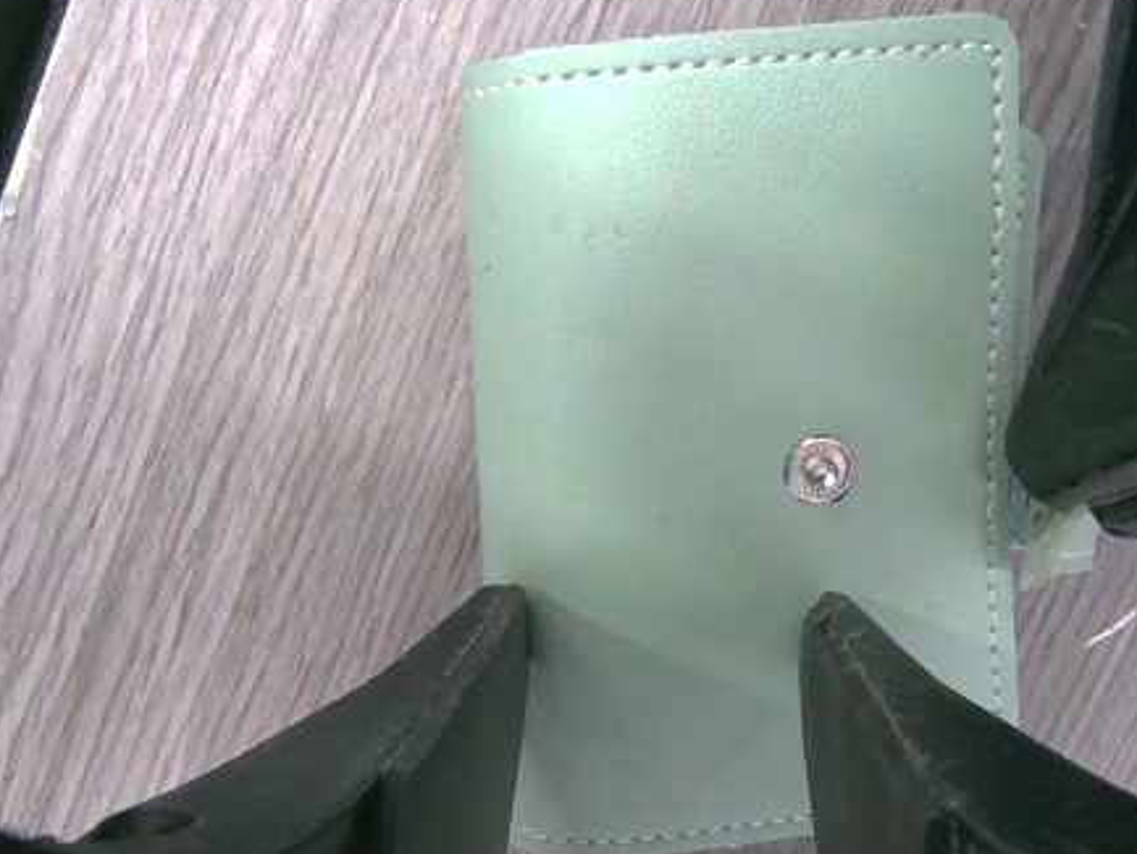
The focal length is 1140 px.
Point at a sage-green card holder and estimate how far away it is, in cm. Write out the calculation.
Pixel: (733, 282)
Opposite edges: (745, 30), (787, 836)
Size in pixels = √((787 − 745)² + (836 − 30)²) = 807 px
Real size ≈ 10.5 cm
Distance from the camera = focal length × real size ÷ size in pixels = 1140 × 10.5 ÷ 807 = 14.8 cm
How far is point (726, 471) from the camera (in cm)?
14.4
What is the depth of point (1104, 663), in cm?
18.4
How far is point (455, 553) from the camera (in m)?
0.17
